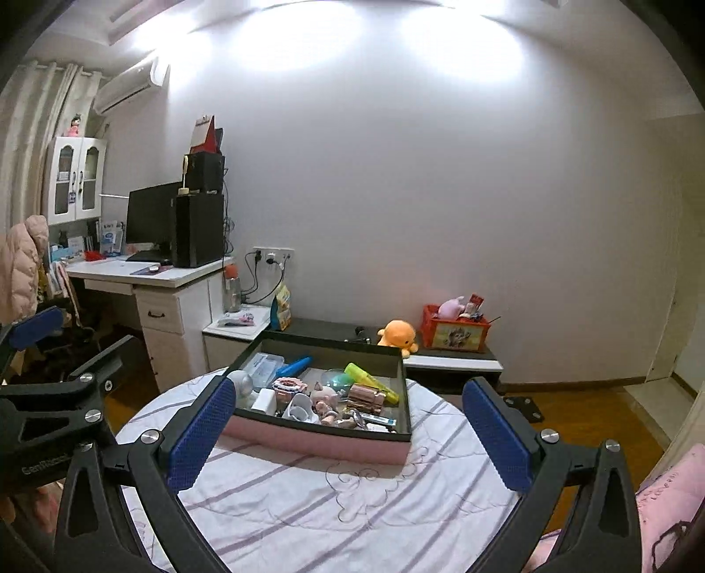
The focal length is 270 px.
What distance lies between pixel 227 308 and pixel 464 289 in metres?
1.313

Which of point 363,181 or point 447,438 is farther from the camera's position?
point 363,181

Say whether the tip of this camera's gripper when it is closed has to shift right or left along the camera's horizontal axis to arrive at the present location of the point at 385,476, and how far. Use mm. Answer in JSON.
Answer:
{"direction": "right", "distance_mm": 47}

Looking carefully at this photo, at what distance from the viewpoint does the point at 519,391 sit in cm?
153.0

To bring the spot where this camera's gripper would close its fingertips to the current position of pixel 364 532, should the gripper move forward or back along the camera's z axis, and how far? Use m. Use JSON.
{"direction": "forward", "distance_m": 0.079}

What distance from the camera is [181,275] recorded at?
1024 mm

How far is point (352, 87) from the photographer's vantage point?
1.122 meters

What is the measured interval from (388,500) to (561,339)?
1.820 metres

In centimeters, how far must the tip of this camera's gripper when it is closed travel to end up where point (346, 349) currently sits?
39.1

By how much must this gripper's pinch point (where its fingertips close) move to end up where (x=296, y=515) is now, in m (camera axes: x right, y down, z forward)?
(-0.056, 0.193, 0.094)

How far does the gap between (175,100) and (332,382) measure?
2.063 metres

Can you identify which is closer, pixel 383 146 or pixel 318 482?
pixel 318 482

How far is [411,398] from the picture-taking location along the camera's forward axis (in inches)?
17.38

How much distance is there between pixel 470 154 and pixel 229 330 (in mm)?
1524

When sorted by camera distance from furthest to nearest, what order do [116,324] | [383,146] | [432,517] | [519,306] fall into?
[116,324] > [519,306] > [383,146] > [432,517]

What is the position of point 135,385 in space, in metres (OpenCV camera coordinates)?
(-1.342, 0.528, 1.274)

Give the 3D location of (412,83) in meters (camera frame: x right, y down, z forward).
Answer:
(0.353, -1.179, 1.077)

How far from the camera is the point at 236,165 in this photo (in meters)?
1.311

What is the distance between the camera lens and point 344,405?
36.7cm

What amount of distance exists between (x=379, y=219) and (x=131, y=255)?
5.556 feet

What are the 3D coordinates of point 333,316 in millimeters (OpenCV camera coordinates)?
(-74, 77, 1516)

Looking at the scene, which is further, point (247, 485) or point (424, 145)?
point (424, 145)

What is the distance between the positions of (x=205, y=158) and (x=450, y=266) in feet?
4.508

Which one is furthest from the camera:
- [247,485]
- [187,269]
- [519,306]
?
[519,306]

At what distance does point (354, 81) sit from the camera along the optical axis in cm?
110.9

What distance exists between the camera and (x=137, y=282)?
3.229ft

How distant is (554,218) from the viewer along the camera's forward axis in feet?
3.931
